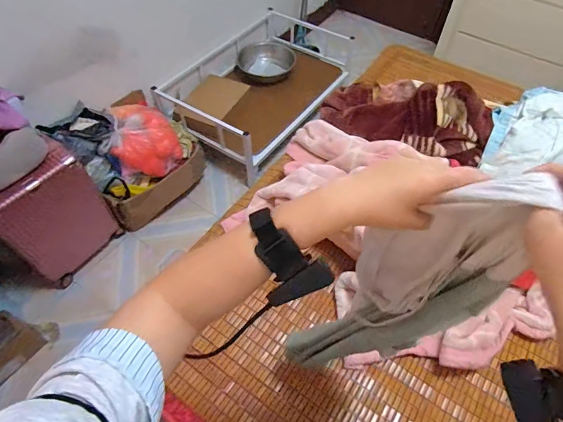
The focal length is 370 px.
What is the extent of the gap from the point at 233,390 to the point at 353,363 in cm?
29.5

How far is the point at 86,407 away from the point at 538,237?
1.138 feet

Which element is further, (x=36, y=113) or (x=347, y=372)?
(x=36, y=113)

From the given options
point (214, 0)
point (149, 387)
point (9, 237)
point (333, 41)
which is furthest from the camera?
point (333, 41)

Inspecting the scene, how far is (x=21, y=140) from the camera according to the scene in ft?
3.584

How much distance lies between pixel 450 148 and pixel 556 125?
1.018 feet

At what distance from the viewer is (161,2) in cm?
155.0

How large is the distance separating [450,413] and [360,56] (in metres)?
1.901

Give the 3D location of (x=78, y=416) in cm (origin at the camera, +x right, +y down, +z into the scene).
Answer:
(-12.3, 12.5, 22.7)

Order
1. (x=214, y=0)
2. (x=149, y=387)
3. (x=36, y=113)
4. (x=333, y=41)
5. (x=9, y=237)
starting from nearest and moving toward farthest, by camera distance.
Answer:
(x=149, y=387), (x=9, y=237), (x=36, y=113), (x=214, y=0), (x=333, y=41)

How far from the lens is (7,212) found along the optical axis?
3.540 feet

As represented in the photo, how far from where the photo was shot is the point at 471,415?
858mm

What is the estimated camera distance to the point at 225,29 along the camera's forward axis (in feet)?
6.477

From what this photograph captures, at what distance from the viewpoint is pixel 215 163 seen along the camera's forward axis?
186.2 centimetres

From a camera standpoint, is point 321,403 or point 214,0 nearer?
point 321,403

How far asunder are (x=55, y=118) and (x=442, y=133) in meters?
1.393

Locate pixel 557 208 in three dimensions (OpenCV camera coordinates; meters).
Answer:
(0.218, -0.002, 0.283)

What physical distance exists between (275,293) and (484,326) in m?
0.740

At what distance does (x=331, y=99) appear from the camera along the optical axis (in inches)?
56.29

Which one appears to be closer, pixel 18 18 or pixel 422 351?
pixel 422 351

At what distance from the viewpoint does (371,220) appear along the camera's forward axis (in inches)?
14.21

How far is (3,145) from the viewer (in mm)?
1049

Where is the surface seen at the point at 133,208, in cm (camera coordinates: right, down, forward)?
(-60.2, -1.2, 152.7)
